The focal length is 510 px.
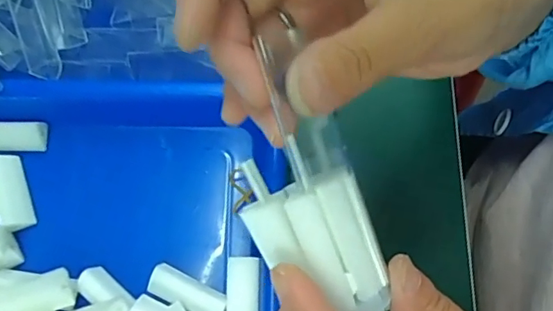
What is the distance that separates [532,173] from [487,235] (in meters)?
0.053

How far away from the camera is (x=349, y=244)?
0.597 ft

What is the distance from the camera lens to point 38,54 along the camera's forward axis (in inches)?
12.88

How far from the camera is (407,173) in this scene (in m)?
0.310

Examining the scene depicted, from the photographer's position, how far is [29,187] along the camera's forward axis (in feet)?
1.067

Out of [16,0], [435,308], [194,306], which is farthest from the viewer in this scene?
[16,0]

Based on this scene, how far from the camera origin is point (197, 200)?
0.320m

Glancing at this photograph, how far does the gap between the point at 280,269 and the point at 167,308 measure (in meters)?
0.136

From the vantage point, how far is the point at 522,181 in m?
0.307

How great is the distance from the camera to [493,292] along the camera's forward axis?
31.4 centimetres

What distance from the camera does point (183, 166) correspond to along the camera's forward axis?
32.6 cm

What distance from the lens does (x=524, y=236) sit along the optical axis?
29.7 cm

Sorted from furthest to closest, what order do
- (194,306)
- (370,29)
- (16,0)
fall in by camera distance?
(16,0) → (194,306) → (370,29)

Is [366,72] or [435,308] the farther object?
[435,308]

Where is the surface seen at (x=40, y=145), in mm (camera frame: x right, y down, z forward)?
(-147, -6, 329)

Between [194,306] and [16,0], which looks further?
[16,0]

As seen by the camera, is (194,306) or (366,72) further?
(194,306)

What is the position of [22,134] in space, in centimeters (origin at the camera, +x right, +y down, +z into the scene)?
(-15.7, -1.2, 32.6)

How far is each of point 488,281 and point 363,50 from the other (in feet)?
0.736

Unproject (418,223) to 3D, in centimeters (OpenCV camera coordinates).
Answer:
(8.9, 4.2, 31.3)
